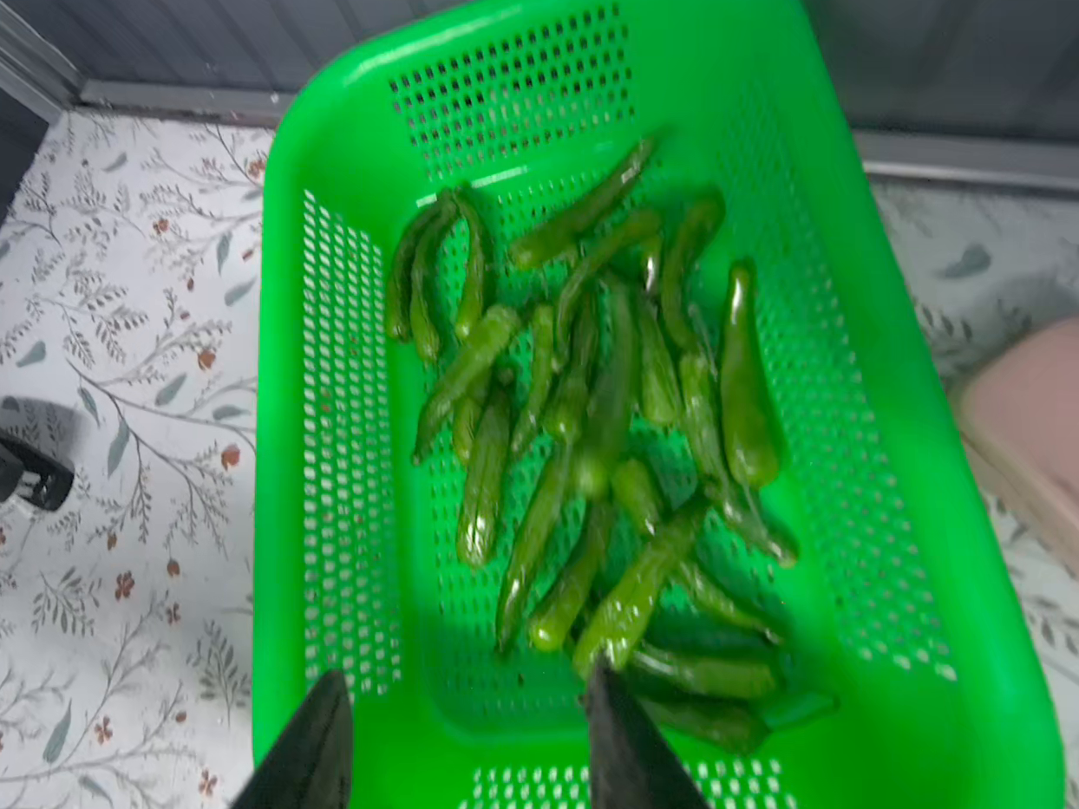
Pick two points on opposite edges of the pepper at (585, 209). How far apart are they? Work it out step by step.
Physical span ≈ 9.5 cm
Opposite edges: (514, 266), (647, 161)
Apparent span = √((647 − 514)² + (266 − 161)²) = 169 px
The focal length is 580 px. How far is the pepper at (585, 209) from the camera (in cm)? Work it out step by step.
Distance = focal length × physical span / apparent span = 580 × 9.5 / 169 = 32.6 cm
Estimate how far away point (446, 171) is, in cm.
37.6
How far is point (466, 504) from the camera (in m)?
0.31
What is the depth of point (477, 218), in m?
0.35
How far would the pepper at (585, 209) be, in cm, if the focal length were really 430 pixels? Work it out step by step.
Distance = focal length × physical span / apparent span = 430 × 9.5 / 169 = 24.2 cm
